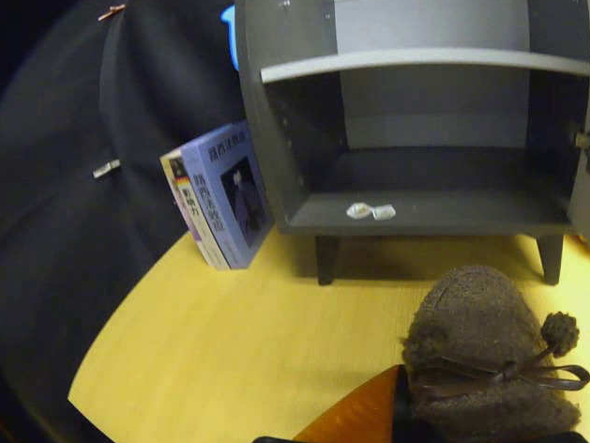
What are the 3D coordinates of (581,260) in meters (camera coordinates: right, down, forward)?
(0.377, 0.058, 0.278)

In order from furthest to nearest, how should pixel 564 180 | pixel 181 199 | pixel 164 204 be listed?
pixel 164 204, pixel 181 199, pixel 564 180

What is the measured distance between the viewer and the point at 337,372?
28.4 centimetres

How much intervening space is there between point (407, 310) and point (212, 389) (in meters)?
0.27

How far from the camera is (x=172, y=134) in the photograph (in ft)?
2.60

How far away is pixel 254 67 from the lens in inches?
10.99

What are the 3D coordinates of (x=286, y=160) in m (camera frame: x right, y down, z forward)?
(-0.013, -0.079, 0.347)

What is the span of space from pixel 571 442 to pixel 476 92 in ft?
1.80

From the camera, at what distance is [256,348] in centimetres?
34.9

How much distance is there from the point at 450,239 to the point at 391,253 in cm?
9.4

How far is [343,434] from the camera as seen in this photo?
0.261 ft

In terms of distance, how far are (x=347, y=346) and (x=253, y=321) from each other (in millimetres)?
139

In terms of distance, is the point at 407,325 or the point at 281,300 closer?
the point at 407,325

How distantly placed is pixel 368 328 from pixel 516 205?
0.760 ft

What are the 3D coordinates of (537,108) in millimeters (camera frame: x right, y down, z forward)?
(340, -213, 330)

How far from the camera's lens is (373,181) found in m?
0.39

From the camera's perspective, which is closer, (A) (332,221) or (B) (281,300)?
(A) (332,221)

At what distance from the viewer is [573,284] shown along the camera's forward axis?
252mm

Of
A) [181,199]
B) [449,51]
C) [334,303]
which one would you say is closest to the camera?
[449,51]

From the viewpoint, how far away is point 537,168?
331 mm

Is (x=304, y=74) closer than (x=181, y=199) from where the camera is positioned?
Yes

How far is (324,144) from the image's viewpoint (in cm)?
45.1

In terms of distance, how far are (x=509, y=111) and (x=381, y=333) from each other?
1.511 ft
